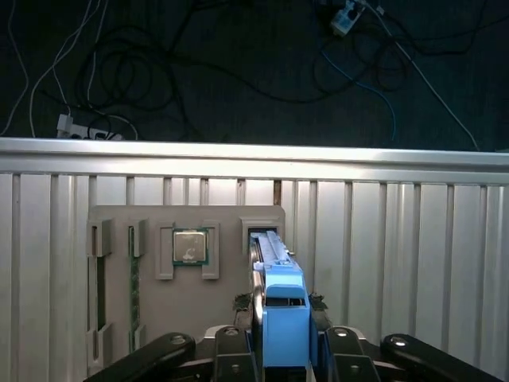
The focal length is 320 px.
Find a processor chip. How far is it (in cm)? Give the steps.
Position in the image: (189, 242)
Edges: (190, 229), (190, 263)
Apparent size = 263 - 229 = 34 px
True size ≈ 3.5 cm
Depth = focal length · true size / apparent size = 320 · 3.5 / 34 = 32.9 cm
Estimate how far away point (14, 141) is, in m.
0.329
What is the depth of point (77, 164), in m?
0.334
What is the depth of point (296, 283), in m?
0.138
